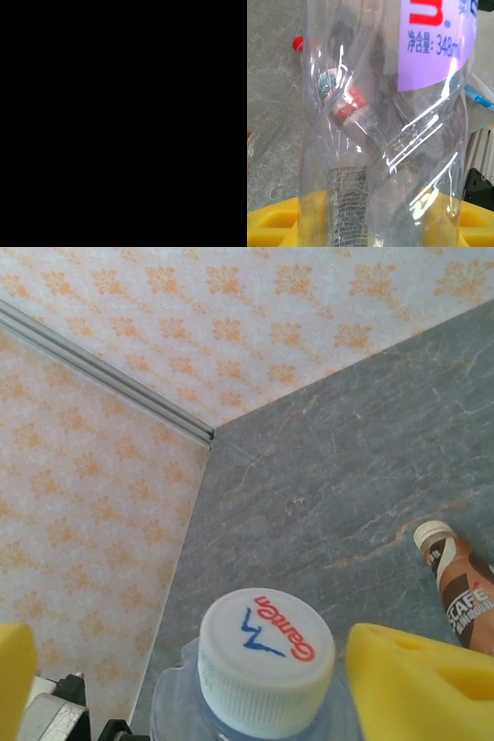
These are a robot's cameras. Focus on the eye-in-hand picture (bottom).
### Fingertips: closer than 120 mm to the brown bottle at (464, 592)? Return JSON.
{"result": false}

